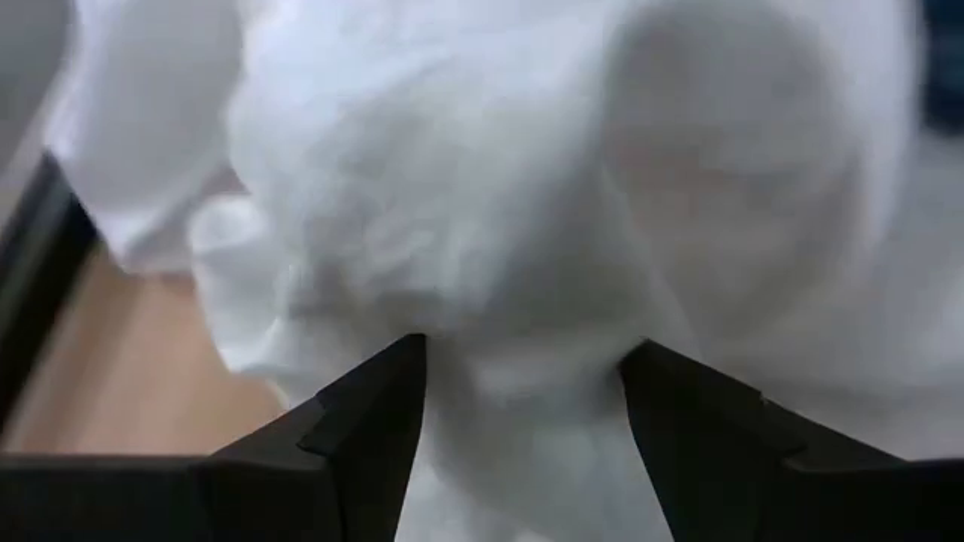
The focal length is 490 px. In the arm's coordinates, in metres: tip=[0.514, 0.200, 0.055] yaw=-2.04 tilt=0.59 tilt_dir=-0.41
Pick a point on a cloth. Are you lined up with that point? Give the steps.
Cloth: at (518, 375)
Spot straight below the gripper: (531, 360)
Offset right in the image ~ -0.003 m
Offset up in the image ~ -0.004 m
Image right, in the arm's axes = (cos(yaw), sin(yaw)) = (cos(-2.04), sin(-2.04)) = (-0.452, -0.892)
Image up, in the arm's axes = (-sin(yaw), cos(yaw)) = (0.892, -0.452)
Move = offset right * image right + offset up * image up = -0.003 * (-0.452, -0.892) + (-0.004) * (0.892, -0.452) = (-0.002, 0.004) m
Goal = tip + move = (0.514, 0.200) + (-0.002, 0.004) = (0.512, 0.204) m
Length of the move = sqrt((-0.002)**2 + 0.004**2) = 0.004 m
Lined up (within 0.02 m)? 0.004 < 0.02, so yes
